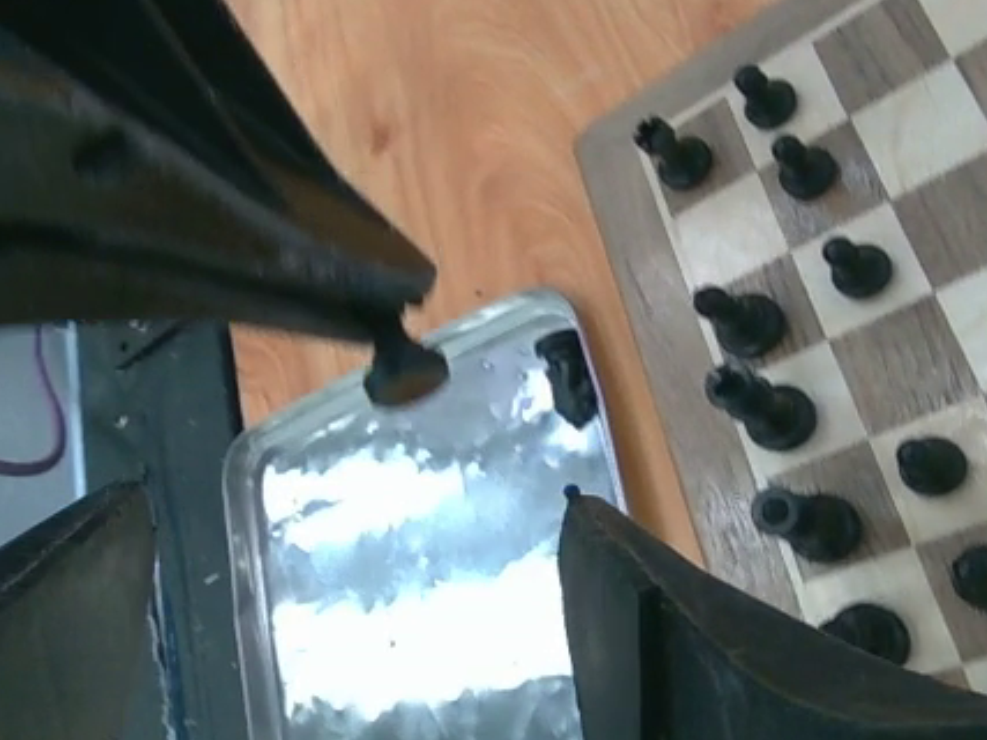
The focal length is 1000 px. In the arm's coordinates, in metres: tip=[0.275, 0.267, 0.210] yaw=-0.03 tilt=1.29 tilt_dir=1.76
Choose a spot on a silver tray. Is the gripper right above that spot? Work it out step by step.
Silver tray: at (391, 502)
Where the gripper would land: (756, 613)
Offset right in the picture ≈ -0.149 m
Offset up in the picture ≈ 0.059 m
Picture right, in the arm's axes = (cos(yaw), sin(yaw)) = (cos(-0.03), sin(-0.03)) = (1.000, -0.030)
Picture up, in the arm's axes = (-sin(yaw), cos(yaw)) = (0.030, 1.000)
Move = offset right × picture right + offset up × picture up = -0.149 × (1.000, -0.030) + 0.059 × (0.030, 1.000) = (-0.147, 0.063) m
Target = tip + move = (0.275, 0.267) + (-0.147, 0.063) = (0.128, 0.330) m
Distance to move = √((-0.147)² + 0.063²) = 0.160 m
Lined up (within 0.02 m)? 0.160 ≥ 0.02, so no
